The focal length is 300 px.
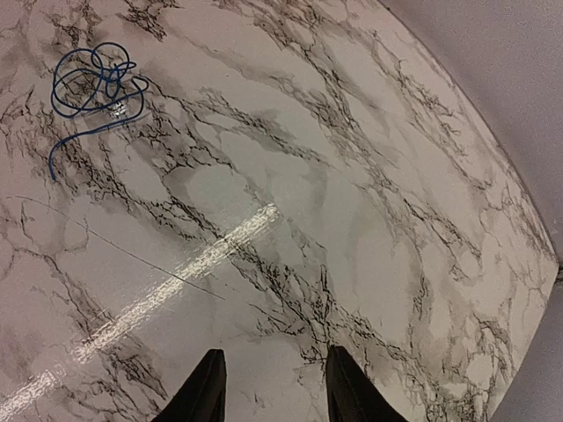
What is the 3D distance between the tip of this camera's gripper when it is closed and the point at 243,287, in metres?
0.122

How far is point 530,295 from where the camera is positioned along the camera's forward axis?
29.7 cm

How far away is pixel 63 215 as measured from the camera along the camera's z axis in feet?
0.624

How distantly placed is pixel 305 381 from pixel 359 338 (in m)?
0.056

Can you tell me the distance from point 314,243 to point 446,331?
0.166 metres

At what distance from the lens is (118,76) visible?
8.98 inches

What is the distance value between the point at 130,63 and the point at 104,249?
0.548 ft

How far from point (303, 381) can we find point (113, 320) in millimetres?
147

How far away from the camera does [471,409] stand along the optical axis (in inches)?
9.18

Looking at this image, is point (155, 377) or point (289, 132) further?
point (289, 132)

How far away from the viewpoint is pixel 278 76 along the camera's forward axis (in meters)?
0.270

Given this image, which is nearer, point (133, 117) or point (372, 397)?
point (372, 397)

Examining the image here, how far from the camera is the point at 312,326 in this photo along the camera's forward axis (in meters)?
0.218

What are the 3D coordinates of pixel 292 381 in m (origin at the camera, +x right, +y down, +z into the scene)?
(0.014, 0.129, 0.203)

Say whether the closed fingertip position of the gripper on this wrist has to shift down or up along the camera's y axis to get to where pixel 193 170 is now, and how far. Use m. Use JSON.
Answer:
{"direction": "up", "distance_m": 0.081}

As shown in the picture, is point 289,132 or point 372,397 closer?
point 372,397

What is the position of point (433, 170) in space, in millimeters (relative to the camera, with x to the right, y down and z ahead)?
(170, -40, 292)

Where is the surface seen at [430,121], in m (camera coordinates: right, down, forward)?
(0.183, -0.101, 0.312)

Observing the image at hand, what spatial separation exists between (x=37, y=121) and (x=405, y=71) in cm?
39.9

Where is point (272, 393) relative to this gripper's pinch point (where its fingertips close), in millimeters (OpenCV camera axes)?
(-2, 85, 103)

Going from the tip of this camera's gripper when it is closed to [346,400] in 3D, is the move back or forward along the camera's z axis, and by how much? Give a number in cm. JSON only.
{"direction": "back", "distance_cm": 2.1}

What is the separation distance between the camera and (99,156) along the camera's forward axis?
0.684ft

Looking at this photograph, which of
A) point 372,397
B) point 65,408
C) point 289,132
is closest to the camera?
point 372,397

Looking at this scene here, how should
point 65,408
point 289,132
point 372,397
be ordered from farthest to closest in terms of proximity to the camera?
point 289,132
point 65,408
point 372,397

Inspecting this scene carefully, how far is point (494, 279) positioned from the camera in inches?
11.10

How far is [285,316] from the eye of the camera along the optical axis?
21.5 centimetres

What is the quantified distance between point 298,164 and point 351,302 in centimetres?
12.1
